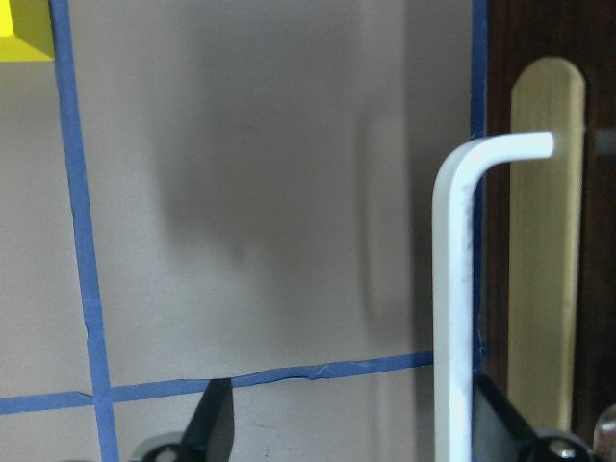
In the plane at right angles to the fingers, the tool must move to align with the block at (26, 38) by 14.3cm left and 14.0cm up.
